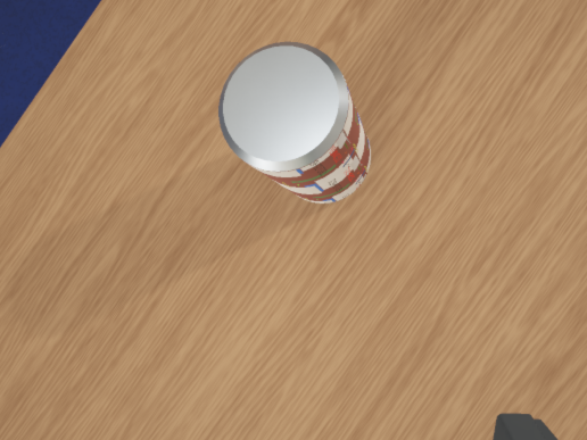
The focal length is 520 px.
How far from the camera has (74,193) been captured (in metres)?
0.41

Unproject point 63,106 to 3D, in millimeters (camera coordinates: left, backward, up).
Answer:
(186, -424, 92)

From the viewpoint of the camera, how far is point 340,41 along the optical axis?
374mm

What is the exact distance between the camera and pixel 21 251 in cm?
41.9

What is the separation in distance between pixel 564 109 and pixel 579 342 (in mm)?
148

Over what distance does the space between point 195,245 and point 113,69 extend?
0.16 m

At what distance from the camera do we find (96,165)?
16.19 inches

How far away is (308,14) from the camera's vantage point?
38.2cm

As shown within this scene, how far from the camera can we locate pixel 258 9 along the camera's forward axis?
15.44 inches

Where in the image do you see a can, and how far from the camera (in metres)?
(296,122), 0.247 metres

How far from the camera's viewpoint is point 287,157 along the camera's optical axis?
246mm

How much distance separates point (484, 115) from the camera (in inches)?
13.55

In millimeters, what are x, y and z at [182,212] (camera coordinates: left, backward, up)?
(82, -389, 6)

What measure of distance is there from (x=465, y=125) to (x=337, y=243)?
0.389ft
